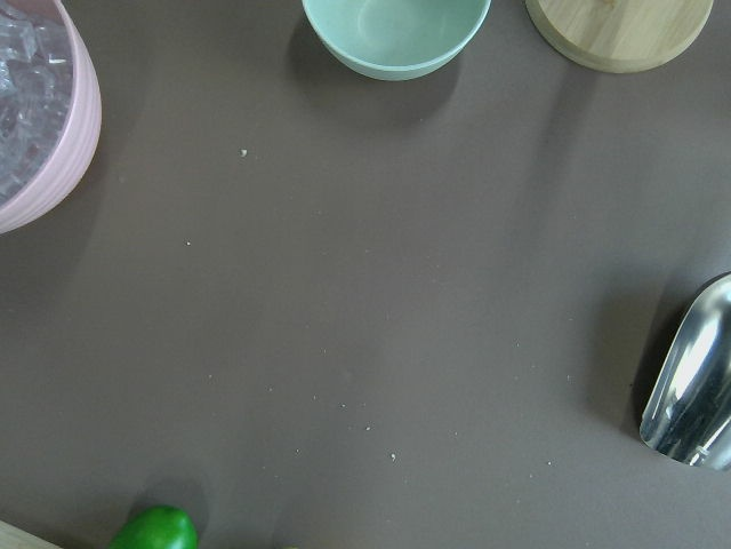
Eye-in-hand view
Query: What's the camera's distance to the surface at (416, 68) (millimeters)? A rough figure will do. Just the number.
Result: 357
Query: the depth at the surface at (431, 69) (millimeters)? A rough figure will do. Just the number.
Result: 371
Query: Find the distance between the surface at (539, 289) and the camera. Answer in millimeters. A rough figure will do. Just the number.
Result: 399
